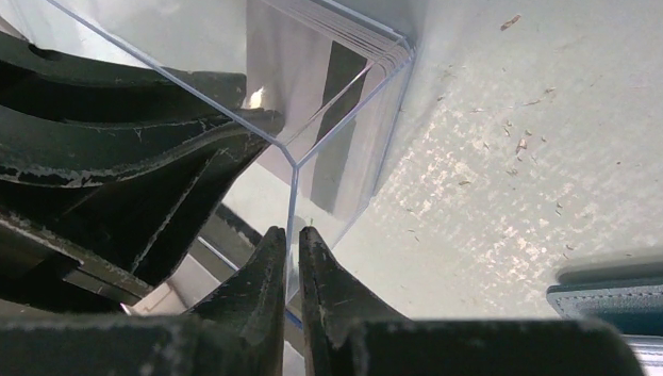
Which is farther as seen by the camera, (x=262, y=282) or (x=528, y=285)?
(x=528, y=285)

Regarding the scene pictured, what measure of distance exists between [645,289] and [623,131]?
52 mm

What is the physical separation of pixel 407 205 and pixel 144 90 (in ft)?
0.374

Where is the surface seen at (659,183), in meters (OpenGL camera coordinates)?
(0.087, 0.001, -0.128)

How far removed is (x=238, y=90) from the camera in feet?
0.588

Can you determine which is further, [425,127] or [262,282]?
[425,127]

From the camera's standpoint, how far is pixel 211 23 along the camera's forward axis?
7.77 inches

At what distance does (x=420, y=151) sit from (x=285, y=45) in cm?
6.3

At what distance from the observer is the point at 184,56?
228mm

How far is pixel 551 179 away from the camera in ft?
0.481

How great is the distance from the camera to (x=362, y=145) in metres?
0.178

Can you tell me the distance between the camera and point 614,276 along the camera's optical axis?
0.516 ft

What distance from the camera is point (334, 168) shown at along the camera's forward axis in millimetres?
191

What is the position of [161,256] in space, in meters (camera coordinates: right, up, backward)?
(-0.060, -0.024, -0.157)

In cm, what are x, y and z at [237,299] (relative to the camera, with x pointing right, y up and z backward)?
(-1.8, -2.1, -8.4)

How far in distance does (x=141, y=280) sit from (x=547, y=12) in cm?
14.1

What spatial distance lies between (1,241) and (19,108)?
0.134 ft

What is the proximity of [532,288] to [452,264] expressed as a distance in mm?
33

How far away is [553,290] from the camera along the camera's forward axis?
170mm

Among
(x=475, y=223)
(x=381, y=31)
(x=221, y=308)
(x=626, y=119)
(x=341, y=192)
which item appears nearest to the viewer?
(x=221, y=308)

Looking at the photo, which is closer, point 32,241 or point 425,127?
point 32,241

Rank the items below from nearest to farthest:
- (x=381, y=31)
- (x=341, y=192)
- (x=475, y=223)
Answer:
1. (x=381, y=31)
2. (x=475, y=223)
3. (x=341, y=192)

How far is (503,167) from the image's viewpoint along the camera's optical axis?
0.155 m
